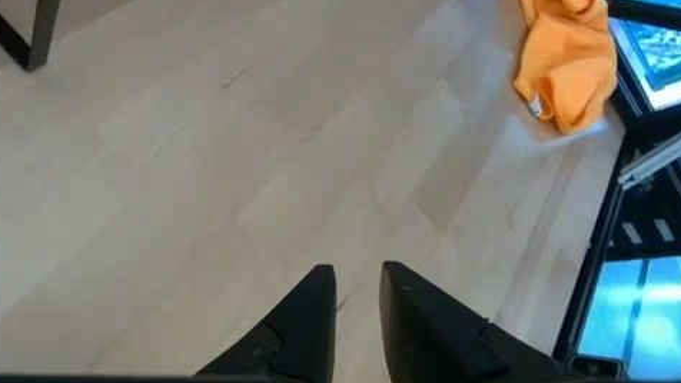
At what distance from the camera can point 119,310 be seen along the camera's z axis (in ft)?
0.773

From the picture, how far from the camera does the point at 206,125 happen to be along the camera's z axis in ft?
0.955

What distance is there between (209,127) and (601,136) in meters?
0.570

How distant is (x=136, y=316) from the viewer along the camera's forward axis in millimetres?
240

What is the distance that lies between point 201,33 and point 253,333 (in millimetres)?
279

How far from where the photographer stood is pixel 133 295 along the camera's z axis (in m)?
0.241

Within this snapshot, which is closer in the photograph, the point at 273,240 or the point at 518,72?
the point at 273,240

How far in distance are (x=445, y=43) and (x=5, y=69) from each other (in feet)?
1.253

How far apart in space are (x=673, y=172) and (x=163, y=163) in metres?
0.749

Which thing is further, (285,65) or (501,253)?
(501,253)

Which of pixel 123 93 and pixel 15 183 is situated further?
pixel 123 93

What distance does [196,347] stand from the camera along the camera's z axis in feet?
0.842

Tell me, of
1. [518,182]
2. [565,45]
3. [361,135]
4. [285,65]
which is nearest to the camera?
[285,65]

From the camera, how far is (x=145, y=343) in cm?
24.0

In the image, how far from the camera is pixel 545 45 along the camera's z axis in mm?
577

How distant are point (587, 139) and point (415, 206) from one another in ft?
1.174

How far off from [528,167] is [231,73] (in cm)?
35.4

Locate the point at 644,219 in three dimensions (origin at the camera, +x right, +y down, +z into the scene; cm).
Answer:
(48.7, 4.5, 78.1)

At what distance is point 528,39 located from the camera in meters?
0.569

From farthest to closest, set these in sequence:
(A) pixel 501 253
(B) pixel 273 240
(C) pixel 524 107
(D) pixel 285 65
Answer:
(C) pixel 524 107
(A) pixel 501 253
(D) pixel 285 65
(B) pixel 273 240

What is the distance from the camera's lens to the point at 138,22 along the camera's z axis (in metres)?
0.278

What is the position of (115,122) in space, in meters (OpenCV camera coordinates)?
(-0.129, -0.040, 0.256)

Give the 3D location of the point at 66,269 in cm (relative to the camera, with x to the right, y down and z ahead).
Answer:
(-14.0, 4.0, 22.4)
